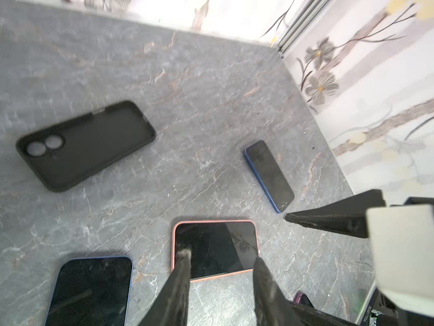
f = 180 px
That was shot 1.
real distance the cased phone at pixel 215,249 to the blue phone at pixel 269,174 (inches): 8
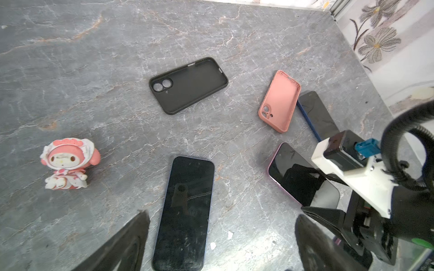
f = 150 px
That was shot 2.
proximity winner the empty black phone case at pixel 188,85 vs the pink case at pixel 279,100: empty black phone case
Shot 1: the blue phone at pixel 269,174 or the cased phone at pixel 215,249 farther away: blue phone
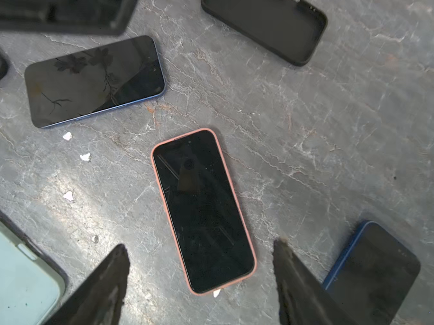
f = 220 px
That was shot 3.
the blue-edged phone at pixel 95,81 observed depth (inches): 9
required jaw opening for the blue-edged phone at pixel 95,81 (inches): 3
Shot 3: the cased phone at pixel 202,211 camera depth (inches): 9
